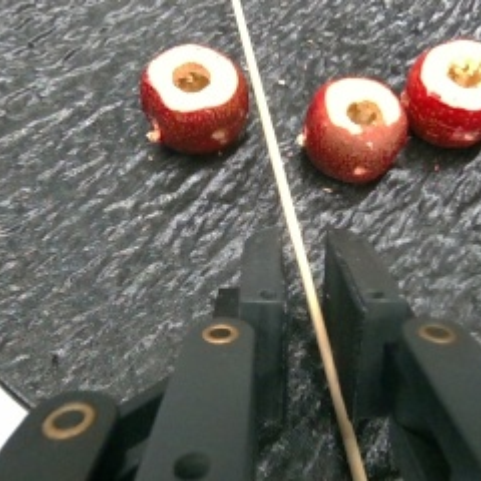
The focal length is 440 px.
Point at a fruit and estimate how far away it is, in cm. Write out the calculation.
Location: (195, 95)
Endpoints: (194, 45), (194, 153)
Apparent size = 153 − 45 = 108 px
True size ≈ 3.0 cm
Distance = focal length × true size ÷ apparent size = 440 × 3.0 ÷ 108 = 12.2 cm
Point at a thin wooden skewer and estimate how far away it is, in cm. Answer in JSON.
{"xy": [345, 425], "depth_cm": 8.2}
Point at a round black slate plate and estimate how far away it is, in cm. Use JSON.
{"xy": [83, 227], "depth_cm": 11.7}
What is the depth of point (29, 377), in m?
0.093
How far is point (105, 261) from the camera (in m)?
0.113
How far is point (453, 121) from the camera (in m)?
0.122
